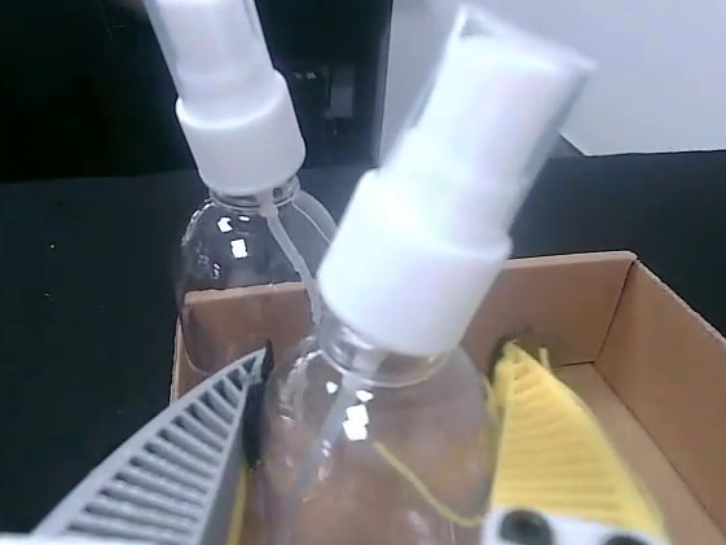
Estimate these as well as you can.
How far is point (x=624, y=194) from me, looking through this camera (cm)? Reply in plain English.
The range from the camera to point (x=624, y=194) is 37.9 cm.
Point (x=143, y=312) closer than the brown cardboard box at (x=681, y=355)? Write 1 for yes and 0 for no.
0
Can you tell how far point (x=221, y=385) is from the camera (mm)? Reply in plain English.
From the viewpoint of this photo, point (x=221, y=385) is 111 mm away.
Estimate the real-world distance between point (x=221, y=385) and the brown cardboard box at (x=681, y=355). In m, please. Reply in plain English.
The actual distance between point (x=221, y=385) and the brown cardboard box at (x=681, y=355) is close to 0.156 m.
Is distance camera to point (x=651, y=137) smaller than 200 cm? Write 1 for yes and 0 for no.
1
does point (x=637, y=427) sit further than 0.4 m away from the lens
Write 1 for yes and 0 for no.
0
